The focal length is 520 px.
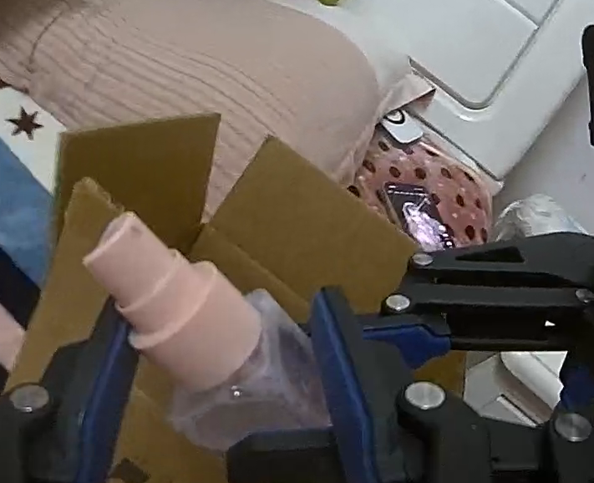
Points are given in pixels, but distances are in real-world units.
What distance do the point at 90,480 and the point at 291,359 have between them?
0.195ft

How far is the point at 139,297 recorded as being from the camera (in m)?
0.10

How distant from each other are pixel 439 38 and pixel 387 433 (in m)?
0.68

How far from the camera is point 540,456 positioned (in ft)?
0.25

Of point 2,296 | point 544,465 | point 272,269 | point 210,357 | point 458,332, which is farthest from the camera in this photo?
point 2,296

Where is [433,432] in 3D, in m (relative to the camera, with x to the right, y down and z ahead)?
(0.023, 0.032, 0.079)

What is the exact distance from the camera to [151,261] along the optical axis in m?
0.10

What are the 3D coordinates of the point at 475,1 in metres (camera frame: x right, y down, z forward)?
(0.256, -0.316, 0.618)

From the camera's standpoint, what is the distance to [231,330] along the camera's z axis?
105mm

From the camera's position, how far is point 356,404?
8.8 centimetres

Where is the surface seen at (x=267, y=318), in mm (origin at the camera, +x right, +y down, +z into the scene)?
(-6, 18, 116)

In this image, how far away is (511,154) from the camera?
0.69 m

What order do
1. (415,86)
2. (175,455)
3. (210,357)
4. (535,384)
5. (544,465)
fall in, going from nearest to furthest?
(544,465), (210,357), (175,455), (535,384), (415,86)

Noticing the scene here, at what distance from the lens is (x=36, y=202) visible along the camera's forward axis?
14.88 inches

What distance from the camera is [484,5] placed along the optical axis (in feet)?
2.02

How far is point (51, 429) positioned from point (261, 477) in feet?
0.16

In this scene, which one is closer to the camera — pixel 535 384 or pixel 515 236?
pixel 535 384

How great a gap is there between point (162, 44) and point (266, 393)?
42.6 cm

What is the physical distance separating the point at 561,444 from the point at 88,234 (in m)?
0.16

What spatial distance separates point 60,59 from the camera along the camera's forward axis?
0.42 m

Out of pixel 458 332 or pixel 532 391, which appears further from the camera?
pixel 532 391

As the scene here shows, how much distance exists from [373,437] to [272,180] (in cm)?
19.3

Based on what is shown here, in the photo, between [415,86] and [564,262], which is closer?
[564,262]
